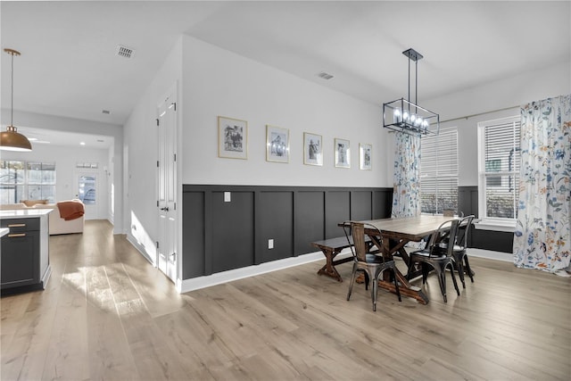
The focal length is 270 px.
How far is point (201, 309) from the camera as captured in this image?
2.61 m

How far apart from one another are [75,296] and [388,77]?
16.9ft

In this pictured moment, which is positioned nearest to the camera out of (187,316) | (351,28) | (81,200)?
(187,316)

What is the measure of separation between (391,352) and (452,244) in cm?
149

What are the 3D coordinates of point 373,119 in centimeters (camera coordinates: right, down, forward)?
(188, -153, 567)

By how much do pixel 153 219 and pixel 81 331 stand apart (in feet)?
7.26

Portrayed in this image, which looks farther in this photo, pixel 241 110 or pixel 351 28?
pixel 241 110

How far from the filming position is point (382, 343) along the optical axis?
2.01 meters

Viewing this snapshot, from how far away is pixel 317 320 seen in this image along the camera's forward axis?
2381 mm

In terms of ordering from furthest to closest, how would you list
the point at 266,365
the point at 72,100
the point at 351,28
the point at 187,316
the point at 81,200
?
1. the point at 81,200
2. the point at 72,100
3. the point at 351,28
4. the point at 187,316
5. the point at 266,365

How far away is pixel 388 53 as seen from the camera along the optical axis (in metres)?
3.56

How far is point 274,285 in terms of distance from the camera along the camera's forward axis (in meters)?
3.25

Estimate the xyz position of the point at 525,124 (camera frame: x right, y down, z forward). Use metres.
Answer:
(3.70, -1.01, 4.07)

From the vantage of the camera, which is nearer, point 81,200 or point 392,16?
point 392,16

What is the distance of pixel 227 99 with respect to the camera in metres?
3.48

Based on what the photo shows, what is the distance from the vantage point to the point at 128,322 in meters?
2.33

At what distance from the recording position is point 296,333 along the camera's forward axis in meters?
2.17

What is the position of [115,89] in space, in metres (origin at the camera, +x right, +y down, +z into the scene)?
(-3.05, -1.81, 4.76)

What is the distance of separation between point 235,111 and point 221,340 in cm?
268

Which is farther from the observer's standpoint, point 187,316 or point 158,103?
point 158,103

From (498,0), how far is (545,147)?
8.22 feet

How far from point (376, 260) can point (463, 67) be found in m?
3.32

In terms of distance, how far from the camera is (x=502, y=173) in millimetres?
4484
